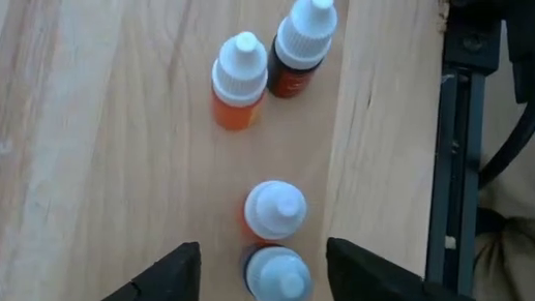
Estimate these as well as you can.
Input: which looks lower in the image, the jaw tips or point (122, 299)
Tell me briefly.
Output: In the image, point (122, 299) appears lower than the jaw tips.
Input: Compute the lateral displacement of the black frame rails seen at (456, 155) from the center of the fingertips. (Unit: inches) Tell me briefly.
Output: That's 3.4 in to the right.
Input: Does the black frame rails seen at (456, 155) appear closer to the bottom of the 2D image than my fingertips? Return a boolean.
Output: False.
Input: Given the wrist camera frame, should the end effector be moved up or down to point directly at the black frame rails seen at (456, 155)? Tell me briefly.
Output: Go up to aim at the black frame rails seen at (456, 155).
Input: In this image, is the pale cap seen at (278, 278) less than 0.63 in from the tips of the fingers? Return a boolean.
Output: false
